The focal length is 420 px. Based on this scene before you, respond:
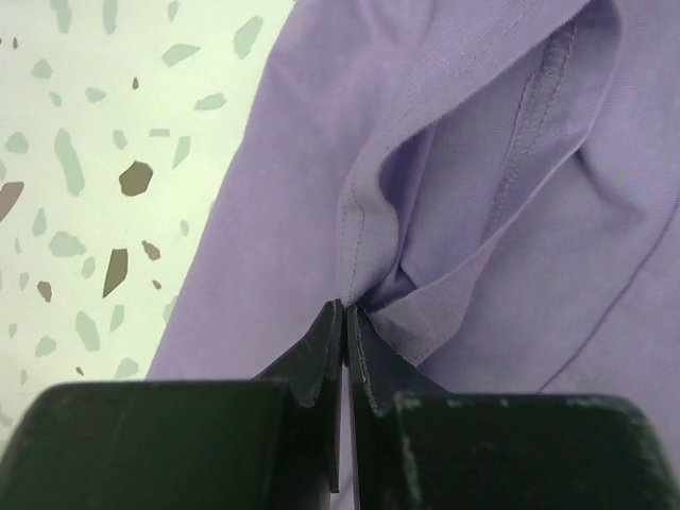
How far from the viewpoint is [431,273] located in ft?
0.477

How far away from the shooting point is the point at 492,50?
122 mm

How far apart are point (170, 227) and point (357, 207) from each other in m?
0.095

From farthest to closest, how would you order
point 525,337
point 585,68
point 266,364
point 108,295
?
point 108,295 → point 266,364 → point 525,337 → point 585,68

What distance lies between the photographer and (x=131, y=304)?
195mm

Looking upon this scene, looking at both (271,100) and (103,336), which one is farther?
(103,336)

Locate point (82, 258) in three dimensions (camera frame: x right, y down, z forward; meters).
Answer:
(-0.129, -0.001, 0.200)

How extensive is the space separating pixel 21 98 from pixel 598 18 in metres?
0.245

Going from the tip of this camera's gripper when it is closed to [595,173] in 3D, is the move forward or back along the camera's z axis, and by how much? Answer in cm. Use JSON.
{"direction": "back", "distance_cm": 2.0}

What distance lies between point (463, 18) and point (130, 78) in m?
0.145

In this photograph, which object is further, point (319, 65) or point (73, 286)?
point (73, 286)

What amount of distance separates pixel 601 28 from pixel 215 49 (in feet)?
0.462

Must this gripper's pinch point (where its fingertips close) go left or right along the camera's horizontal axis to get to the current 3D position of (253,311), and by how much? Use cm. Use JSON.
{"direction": "left", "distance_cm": 3.8}

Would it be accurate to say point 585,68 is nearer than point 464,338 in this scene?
Yes

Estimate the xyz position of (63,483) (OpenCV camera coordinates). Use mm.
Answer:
(-20, 16, 29)

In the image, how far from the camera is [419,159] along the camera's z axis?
0.140 metres

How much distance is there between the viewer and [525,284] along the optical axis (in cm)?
14.3

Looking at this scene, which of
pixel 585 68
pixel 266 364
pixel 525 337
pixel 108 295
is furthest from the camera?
pixel 108 295

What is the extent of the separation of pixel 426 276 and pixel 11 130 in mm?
214

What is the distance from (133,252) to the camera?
0.192 meters

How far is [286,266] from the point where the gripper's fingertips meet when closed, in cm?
3.3

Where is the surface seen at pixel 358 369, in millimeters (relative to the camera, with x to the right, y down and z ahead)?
(2, 22, 86)

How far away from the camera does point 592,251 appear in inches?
5.33

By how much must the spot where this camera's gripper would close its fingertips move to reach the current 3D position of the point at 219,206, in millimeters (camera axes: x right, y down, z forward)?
(-51, -40, 20)

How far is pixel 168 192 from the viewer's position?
185 millimetres

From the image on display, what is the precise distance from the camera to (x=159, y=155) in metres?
0.184

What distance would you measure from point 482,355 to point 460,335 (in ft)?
0.035
